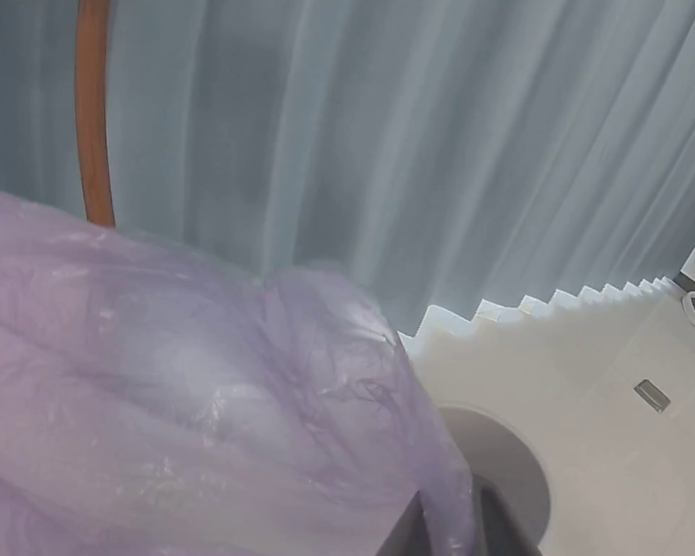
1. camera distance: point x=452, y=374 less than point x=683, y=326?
yes
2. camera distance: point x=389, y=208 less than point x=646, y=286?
yes
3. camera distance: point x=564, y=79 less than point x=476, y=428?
no
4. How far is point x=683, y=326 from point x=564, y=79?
Around 144.4 cm, point to point.
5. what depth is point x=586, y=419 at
About 74.7 cm.
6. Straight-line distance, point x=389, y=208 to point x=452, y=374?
That's roughly 41.6 cm.
